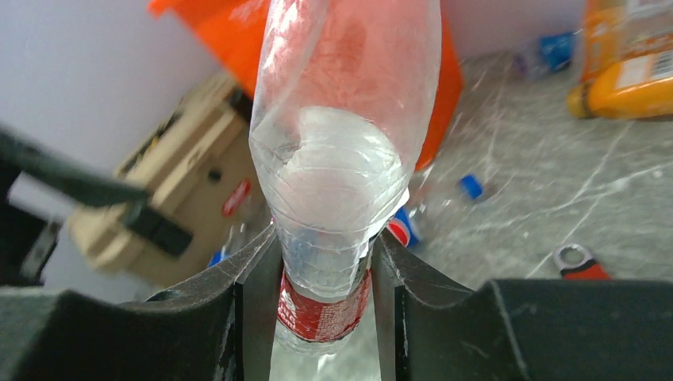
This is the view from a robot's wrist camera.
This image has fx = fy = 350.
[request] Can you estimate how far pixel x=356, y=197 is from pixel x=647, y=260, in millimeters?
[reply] 347 mm.
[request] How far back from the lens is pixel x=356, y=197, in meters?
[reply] 0.106 m.
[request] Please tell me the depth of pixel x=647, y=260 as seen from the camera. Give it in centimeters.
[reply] 31.0 cm.
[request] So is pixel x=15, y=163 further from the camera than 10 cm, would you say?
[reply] Yes.
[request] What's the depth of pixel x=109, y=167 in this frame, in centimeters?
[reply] 69.5 cm.
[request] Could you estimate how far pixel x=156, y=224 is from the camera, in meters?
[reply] 0.537 m.
